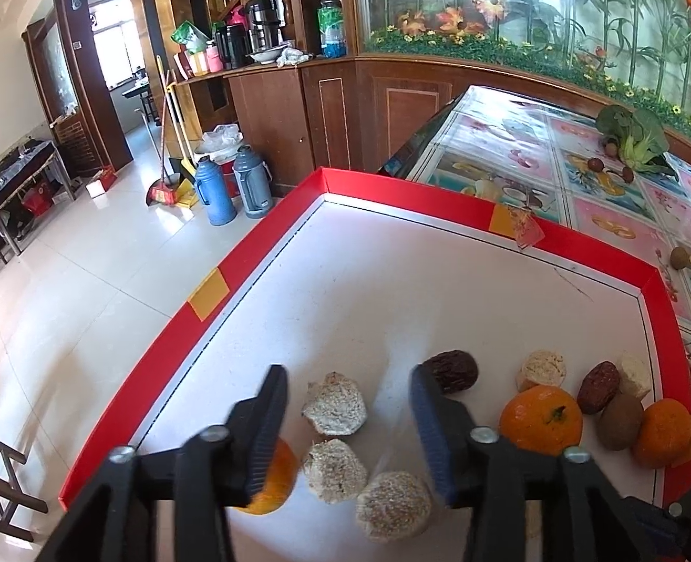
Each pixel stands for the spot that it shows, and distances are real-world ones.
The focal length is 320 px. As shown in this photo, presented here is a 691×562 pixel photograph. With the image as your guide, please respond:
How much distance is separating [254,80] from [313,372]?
1483 millimetres

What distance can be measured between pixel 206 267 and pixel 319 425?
1.395 m

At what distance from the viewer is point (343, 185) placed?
0.744 ft

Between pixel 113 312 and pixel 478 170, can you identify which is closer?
pixel 478 170

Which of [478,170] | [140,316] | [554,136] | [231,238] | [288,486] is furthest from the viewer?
[231,238]

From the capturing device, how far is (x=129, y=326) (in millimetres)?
1148

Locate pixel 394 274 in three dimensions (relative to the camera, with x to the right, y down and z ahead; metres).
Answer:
(0.028, -0.004, 0.184)

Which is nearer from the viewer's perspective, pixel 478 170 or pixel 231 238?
pixel 478 170

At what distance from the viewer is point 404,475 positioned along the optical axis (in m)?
0.086

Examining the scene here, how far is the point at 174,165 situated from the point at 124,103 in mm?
2247

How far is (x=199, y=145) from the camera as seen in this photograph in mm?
1602

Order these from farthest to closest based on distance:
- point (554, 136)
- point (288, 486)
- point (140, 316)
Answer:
point (140, 316)
point (554, 136)
point (288, 486)

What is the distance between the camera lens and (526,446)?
89mm

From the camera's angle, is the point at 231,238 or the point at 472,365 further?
the point at 231,238

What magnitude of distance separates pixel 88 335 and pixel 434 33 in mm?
1970

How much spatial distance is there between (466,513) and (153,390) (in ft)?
0.486

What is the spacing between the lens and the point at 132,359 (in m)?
1.031

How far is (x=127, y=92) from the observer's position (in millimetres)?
2707

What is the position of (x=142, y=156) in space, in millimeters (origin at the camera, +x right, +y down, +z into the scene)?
(-2092, -1303, 2679)

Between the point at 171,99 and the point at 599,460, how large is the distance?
208.7 centimetres

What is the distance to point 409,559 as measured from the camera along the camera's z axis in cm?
8.4

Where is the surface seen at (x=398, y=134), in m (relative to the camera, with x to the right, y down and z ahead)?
(0.233, -0.656, 1.333)

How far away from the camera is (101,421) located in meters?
0.102
